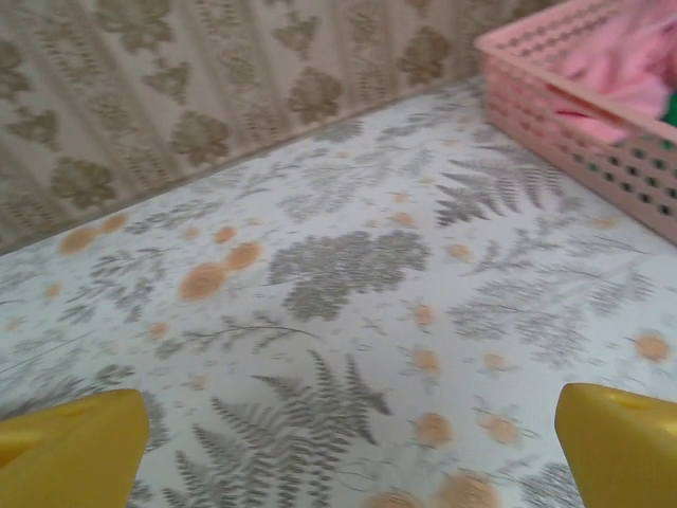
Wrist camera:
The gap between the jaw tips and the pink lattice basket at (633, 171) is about 296 mm.
